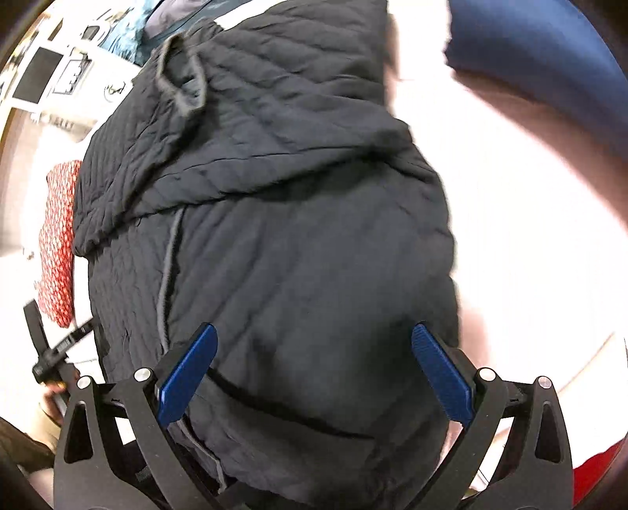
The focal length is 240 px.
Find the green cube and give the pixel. Not in view.
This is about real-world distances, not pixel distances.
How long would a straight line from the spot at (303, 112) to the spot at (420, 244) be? Around 10.5 cm.
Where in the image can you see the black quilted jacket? (274, 255)
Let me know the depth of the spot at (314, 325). Around 12.6 cm.
